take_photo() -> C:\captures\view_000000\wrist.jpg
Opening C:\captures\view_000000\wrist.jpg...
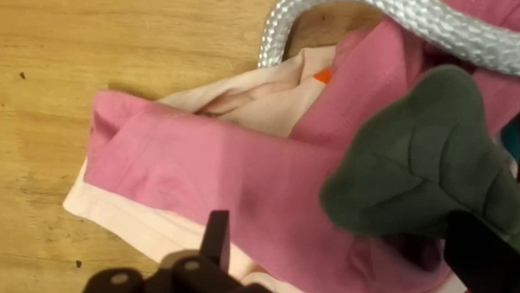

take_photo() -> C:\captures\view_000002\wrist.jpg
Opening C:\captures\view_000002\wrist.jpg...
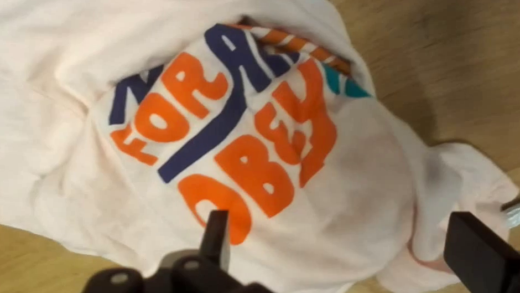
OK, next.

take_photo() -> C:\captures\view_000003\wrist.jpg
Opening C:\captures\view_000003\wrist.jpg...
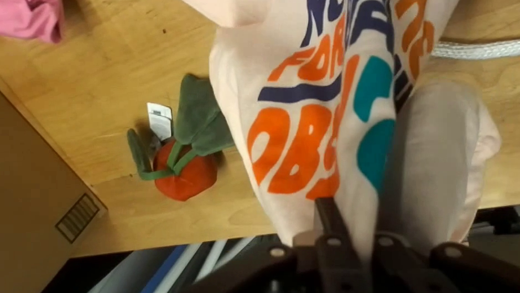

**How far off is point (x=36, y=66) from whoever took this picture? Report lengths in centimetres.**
53.1

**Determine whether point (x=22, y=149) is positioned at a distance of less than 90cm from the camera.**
Yes.

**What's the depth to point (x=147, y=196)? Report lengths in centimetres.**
62.5

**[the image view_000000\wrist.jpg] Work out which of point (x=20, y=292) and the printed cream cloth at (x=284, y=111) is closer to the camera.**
printed cream cloth at (x=284, y=111)

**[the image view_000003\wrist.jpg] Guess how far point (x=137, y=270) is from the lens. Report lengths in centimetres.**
138.6

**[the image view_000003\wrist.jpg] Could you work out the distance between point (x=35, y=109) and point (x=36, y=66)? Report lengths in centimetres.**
7.5

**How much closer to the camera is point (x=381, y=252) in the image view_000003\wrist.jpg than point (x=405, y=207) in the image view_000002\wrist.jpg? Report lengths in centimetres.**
11.3

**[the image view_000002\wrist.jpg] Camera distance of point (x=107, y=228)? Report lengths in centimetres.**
28.0

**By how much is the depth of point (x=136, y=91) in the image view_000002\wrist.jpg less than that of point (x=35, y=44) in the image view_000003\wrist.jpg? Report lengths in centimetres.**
26.7

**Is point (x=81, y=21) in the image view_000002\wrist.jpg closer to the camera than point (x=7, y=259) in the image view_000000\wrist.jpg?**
Yes.

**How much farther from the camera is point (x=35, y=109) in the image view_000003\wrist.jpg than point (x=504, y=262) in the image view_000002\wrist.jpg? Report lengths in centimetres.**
45.5

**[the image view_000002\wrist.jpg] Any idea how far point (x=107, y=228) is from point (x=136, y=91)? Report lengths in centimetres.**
10.2

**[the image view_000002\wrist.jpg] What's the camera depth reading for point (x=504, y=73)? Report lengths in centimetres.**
25.2

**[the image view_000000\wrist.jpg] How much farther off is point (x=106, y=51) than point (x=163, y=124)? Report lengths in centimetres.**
3.6

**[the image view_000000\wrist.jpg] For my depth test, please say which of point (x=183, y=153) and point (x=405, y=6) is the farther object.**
point (x=183, y=153)

